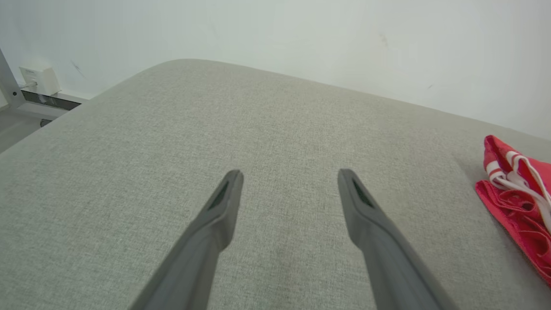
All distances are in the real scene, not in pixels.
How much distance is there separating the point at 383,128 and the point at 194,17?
1.811 feet

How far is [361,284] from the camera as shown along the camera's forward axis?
16.7cm

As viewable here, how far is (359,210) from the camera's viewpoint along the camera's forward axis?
0.078m

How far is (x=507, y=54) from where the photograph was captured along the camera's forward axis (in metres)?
0.513

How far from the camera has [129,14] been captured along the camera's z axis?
62.2 centimetres

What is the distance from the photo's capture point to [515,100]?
569 millimetres

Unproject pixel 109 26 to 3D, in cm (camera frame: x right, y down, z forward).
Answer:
(-47.1, -36.3, 65.4)

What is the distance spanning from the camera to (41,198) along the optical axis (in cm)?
19.0

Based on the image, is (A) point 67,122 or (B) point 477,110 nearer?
(A) point 67,122

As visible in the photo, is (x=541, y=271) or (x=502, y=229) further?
(x=502, y=229)

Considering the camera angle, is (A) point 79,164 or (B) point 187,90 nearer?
(A) point 79,164

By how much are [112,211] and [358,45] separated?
58.8 centimetres

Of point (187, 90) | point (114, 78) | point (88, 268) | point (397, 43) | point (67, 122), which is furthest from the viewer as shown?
point (114, 78)

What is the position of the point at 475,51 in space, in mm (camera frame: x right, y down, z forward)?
(477, -247, 523)

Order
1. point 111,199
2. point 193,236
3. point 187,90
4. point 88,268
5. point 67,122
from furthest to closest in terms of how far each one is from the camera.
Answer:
1. point 187,90
2. point 67,122
3. point 111,199
4. point 88,268
5. point 193,236

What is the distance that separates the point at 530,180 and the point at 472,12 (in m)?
0.475

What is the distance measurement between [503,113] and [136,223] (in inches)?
33.13

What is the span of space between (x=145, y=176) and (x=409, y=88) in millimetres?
636

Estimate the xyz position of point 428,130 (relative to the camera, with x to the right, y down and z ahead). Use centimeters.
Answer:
(21.9, -3.4, 32.8)

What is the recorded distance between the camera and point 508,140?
0.346 m

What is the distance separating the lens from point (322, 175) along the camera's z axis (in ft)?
0.768

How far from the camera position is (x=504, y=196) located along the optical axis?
22.9 cm
